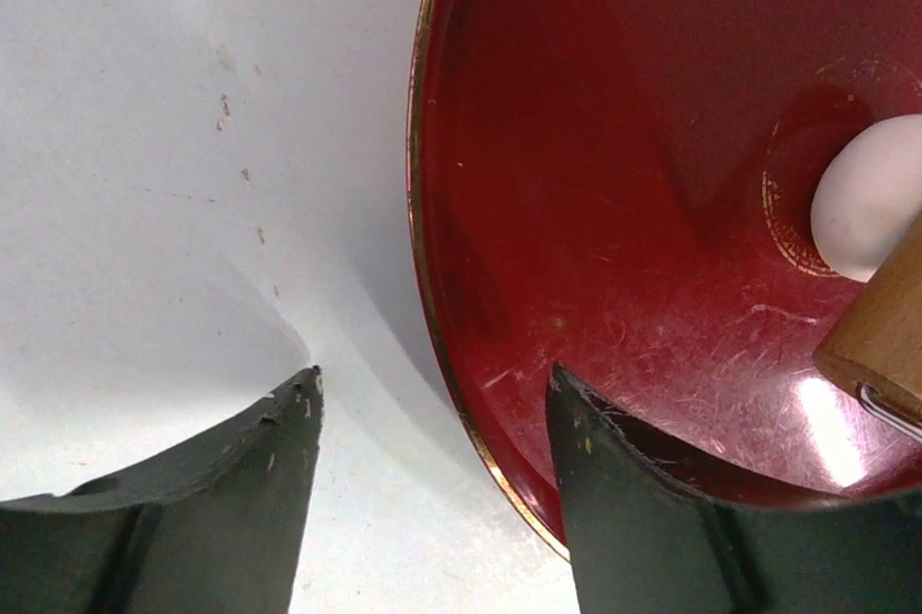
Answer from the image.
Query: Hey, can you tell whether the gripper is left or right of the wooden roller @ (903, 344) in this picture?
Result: Left
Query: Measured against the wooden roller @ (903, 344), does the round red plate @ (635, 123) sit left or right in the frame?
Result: Left
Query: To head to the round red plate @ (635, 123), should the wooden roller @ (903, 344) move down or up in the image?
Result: Up
